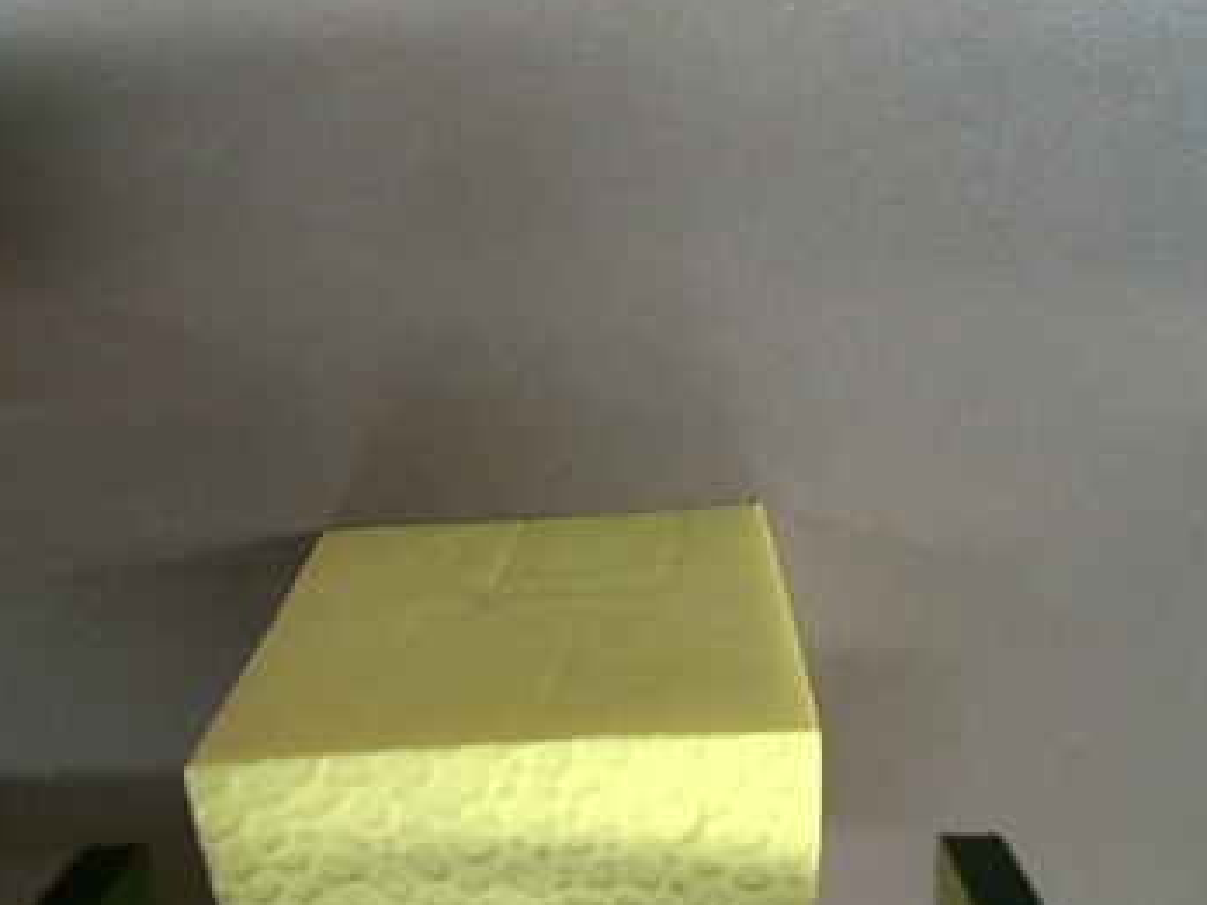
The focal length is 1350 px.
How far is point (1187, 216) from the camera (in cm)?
17.2
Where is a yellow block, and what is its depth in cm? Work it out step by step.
Pixel: (508, 768)
Edge pixels: (208, 869), (815, 853)
Span in the image = sqrt((815 - 208)**2 + (869 - 853)**2) = 607 px
Physical span ~ 5.7 cm
Distance from the camera = focal length * physical span / span in the image = 1350 * 5.7 / 607 = 12.7 cm
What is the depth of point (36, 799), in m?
0.192
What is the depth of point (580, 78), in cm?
16.7
